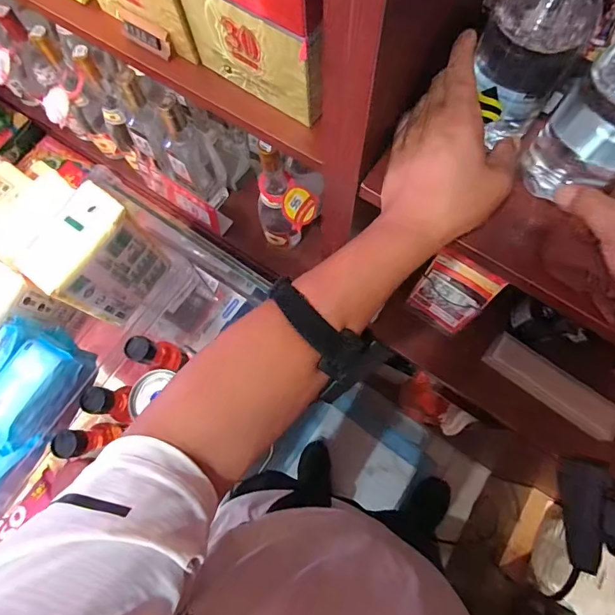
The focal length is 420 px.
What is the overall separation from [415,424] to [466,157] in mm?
1150

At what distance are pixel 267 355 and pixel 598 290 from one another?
249 millimetres

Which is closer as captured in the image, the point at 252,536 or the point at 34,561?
the point at 34,561

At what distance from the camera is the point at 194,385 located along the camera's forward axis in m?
0.278

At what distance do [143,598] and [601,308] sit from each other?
350 mm

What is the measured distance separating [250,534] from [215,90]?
41.7 centimetres

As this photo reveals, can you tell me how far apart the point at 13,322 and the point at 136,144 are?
18.14 inches

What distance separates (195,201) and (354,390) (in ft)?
2.856

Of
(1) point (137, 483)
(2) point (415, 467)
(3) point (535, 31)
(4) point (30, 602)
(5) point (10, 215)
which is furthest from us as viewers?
(2) point (415, 467)

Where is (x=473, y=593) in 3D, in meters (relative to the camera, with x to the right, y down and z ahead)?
(0.408, 0.702, 1.045)

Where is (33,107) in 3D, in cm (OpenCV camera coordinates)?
(-60.5, -44.3, 90.1)

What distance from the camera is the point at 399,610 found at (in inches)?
12.06

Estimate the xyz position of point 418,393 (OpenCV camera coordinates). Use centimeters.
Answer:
(28.7, 22.2, 108.6)

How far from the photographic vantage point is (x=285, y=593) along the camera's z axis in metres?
0.289

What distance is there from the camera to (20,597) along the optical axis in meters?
0.189

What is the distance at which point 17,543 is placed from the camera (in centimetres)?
21.0

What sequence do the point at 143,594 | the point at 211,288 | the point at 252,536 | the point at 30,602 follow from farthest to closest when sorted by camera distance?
1. the point at 211,288
2. the point at 252,536
3. the point at 143,594
4. the point at 30,602

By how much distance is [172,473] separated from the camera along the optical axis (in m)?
0.247

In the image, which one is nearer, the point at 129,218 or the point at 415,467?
the point at 129,218

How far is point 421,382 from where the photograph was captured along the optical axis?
3.548ft

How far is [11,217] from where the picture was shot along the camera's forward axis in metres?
0.380

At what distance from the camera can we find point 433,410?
1.064 meters

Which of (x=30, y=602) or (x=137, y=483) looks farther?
(x=137, y=483)
